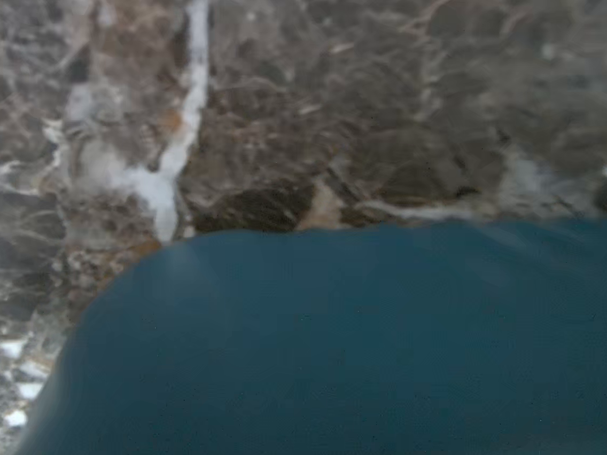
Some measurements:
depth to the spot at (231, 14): 67 millimeters
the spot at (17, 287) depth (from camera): 73 millimeters
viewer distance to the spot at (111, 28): 60 millimeters
